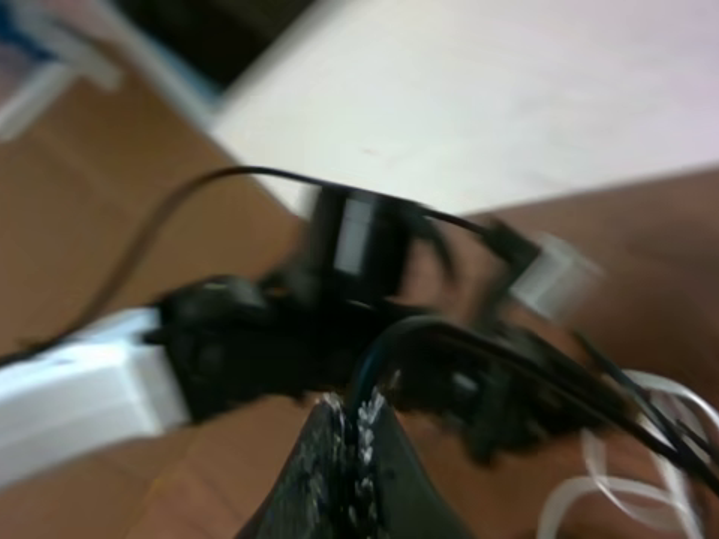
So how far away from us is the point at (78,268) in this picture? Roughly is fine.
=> about 84 centimetres
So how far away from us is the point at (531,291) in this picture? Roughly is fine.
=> about 28 centimetres
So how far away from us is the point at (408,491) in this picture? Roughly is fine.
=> about 6 centimetres
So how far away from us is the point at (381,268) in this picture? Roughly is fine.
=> about 28 centimetres
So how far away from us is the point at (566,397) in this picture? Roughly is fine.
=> about 29 centimetres
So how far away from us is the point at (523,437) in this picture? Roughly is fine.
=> about 29 centimetres
